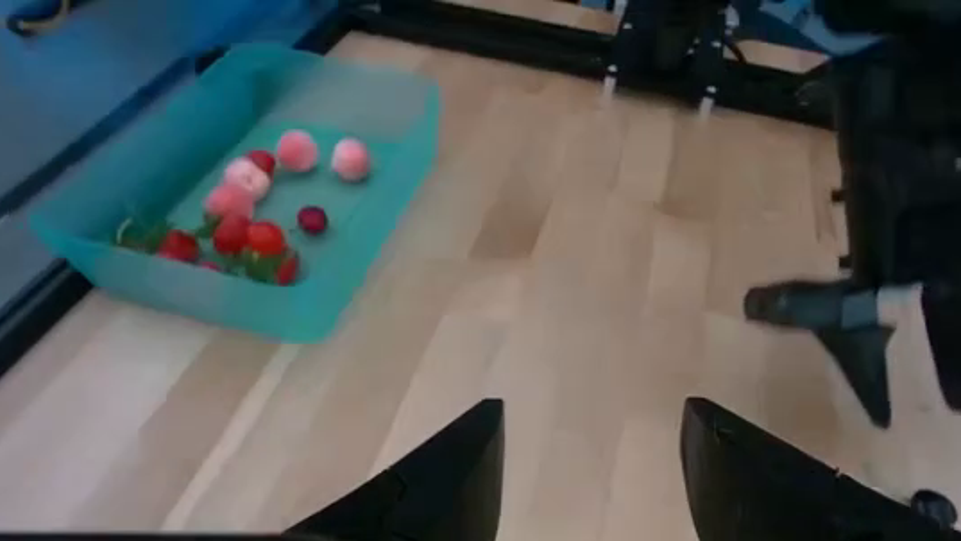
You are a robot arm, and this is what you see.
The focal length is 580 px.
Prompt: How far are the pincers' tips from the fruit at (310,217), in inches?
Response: 15.7

